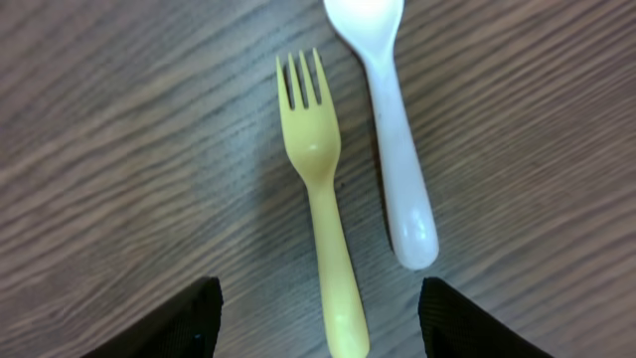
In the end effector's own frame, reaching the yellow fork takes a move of 3 millimetres left, 32 millimetres up and 73 millimetres forward.
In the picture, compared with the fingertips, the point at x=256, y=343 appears lower.
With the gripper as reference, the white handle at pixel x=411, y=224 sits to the right.
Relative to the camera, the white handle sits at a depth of 151 millimetres.
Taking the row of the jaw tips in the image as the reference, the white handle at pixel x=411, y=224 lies above it.
